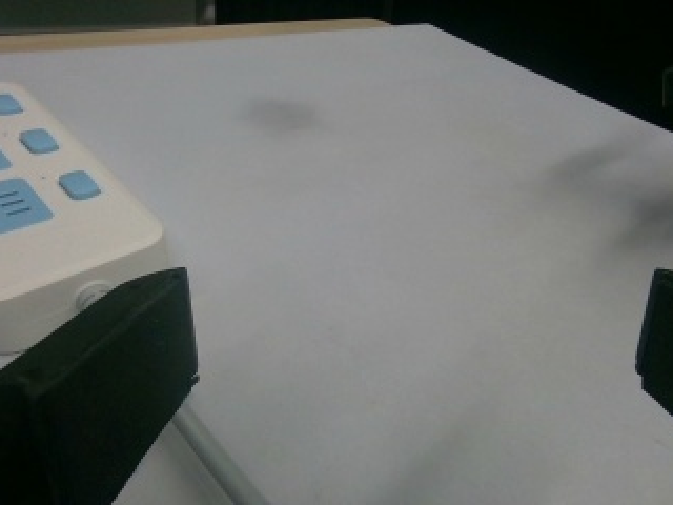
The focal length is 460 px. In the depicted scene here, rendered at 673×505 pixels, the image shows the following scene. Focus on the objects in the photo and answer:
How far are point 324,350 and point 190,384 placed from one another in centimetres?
11.7

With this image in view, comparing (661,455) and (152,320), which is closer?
(152,320)

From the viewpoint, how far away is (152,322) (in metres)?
0.07

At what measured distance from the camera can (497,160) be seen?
1.179ft

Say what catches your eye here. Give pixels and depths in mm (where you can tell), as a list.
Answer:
- power strip (24, 211): 196 mm
- cord (217, 463)

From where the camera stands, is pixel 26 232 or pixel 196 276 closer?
pixel 26 232

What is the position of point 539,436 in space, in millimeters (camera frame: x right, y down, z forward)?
(83, 75, 179)

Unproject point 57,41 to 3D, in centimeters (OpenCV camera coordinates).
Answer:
(-25.7, -19.6, 44.4)

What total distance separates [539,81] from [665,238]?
0.29 metres

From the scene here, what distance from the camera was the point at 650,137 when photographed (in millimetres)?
458

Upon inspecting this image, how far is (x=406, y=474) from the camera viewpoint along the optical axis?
161mm

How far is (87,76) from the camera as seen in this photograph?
35.2 centimetres

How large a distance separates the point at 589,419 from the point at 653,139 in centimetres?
40.0

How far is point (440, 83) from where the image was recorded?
466mm

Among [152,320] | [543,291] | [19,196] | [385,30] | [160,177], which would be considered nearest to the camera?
[152,320]

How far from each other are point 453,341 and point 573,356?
0.06m

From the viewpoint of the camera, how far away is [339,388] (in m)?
0.18

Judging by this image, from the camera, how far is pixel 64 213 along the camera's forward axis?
0.20 meters
